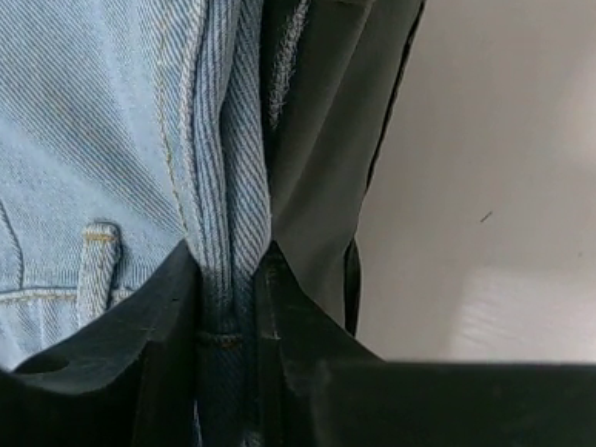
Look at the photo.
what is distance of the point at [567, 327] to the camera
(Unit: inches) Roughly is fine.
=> 10
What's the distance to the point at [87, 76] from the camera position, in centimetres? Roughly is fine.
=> 15
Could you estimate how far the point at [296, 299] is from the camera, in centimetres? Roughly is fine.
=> 10
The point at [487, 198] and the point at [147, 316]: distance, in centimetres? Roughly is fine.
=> 18
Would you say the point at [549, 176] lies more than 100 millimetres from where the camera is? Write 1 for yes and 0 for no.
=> 1
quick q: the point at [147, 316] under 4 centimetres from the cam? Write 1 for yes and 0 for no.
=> 0
